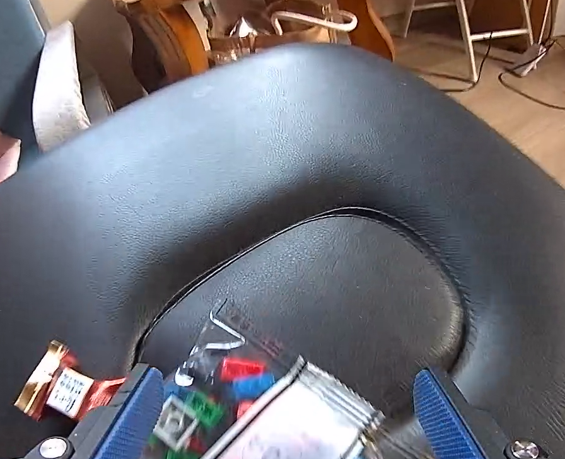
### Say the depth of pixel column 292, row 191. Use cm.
22.9 cm

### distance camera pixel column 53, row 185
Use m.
0.282 m

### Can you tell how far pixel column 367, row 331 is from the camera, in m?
0.167 m

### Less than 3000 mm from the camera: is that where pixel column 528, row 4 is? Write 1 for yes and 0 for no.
1

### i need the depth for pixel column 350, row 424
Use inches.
5.1 in

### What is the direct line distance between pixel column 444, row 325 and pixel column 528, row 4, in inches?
64.3 in

